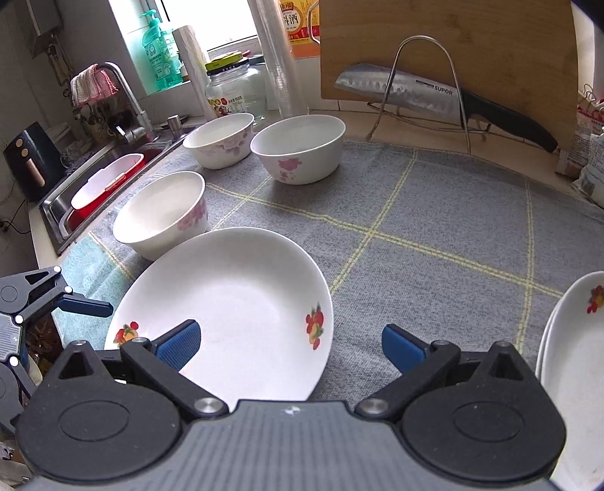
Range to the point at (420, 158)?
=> 30cm
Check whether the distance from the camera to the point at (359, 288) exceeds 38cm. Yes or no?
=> no
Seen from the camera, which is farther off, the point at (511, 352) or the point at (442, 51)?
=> the point at (442, 51)
